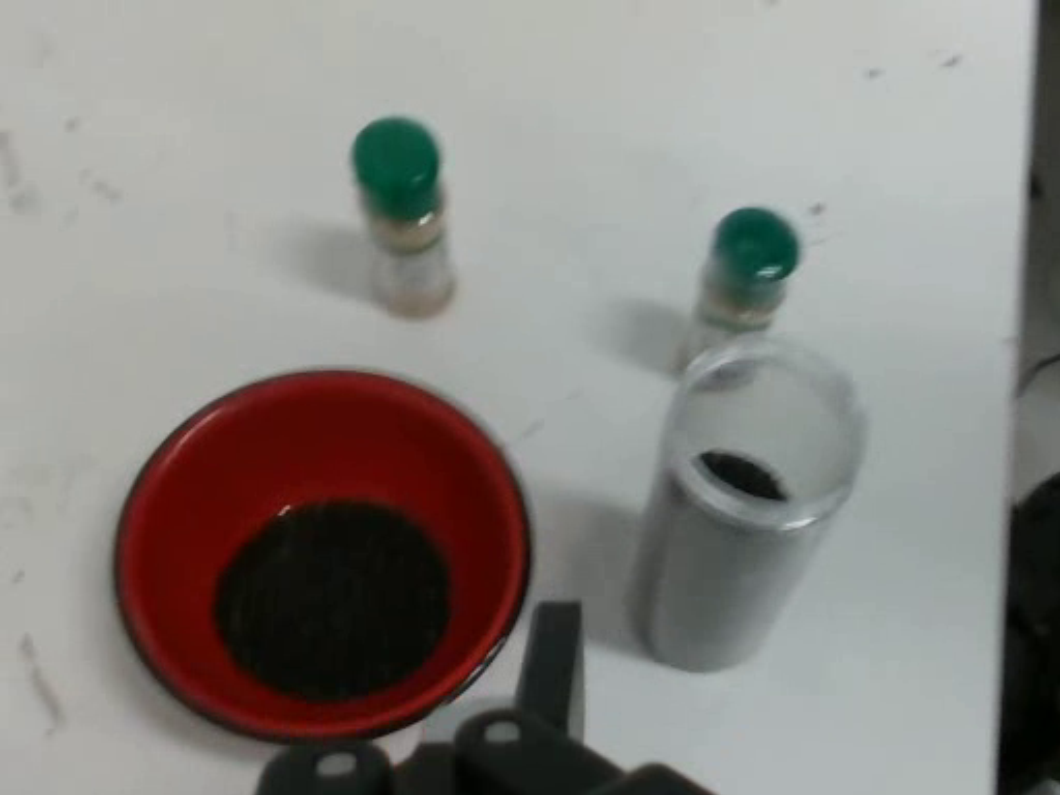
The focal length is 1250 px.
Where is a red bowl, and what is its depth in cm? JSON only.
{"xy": [330, 433], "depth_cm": 52.9}
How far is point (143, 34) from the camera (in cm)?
65.0
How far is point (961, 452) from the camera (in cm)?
59.7
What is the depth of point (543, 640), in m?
0.172
